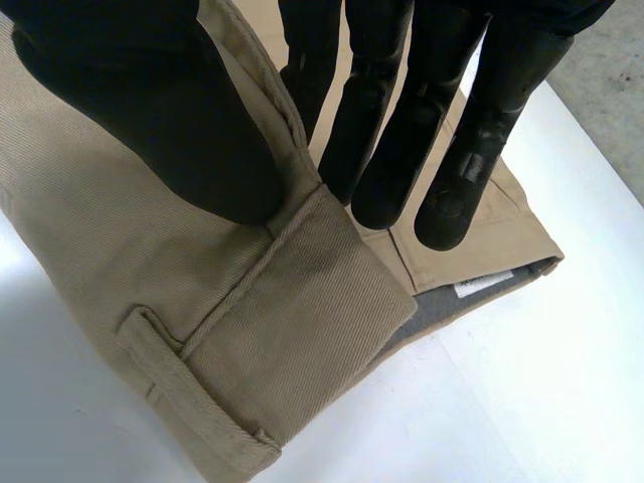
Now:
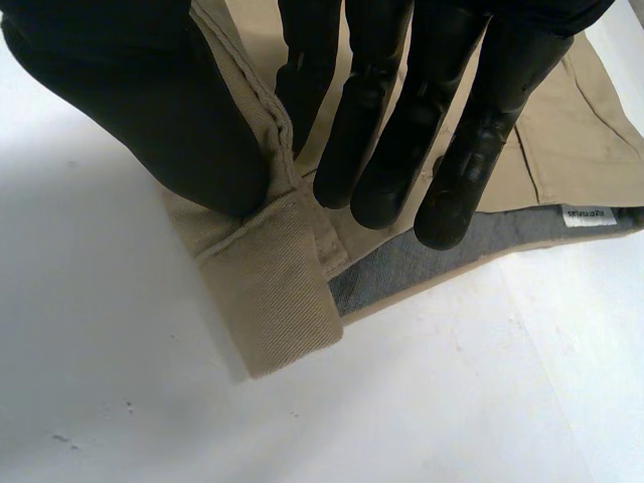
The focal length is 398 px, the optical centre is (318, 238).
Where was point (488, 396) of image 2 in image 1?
[407, 408]
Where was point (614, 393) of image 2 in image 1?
[531, 381]
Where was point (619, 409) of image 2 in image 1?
[537, 394]
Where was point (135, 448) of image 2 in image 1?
out of view
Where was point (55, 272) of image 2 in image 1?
out of view
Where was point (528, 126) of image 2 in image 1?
hidden
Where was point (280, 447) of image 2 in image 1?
out of view
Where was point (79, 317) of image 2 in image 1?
out of view
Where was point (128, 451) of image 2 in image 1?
out of view
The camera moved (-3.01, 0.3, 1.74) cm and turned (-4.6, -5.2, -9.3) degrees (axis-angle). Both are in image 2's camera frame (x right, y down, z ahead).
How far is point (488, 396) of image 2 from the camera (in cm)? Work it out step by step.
In image 1: (407, 408)
Lens distortion: small
Corrected for the turn = (407, 408) rotated by (4.6, 5.2, 9.3) degrees = (416, 389)
Parallax in x = 416 - 488 = -72 px
Pixels from centre = 416 - 318 = 98 px
Depth = (focal length * move right - pixels from centre * move ahead) / parallax = (398 * (-3.01) - 98 * 1.74) / (-72) = (-1197.98 - 170.52) / (-72) = -1368.5 / (-72) = 19.0 cm
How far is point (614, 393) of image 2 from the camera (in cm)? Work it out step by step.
In image 1: (531, 381)
Lens distortion: small
Corrected for the turn = (531, 381) rotated by (4.6, 5.2, 9.3) degrees = (548, 388)
Parallax in x = 548 - 614 = -66 px
Pixels from centre = 548 - 318 = 230 px
Depth = (focal length * move right - pixels from centre * move ahead) / parallax = (398 * (-3.01) - 230 * 1.74) / (-66) = (-1197.98 - 400.2) / (-66) = -1598.18 / (-66) = 24.2 cm
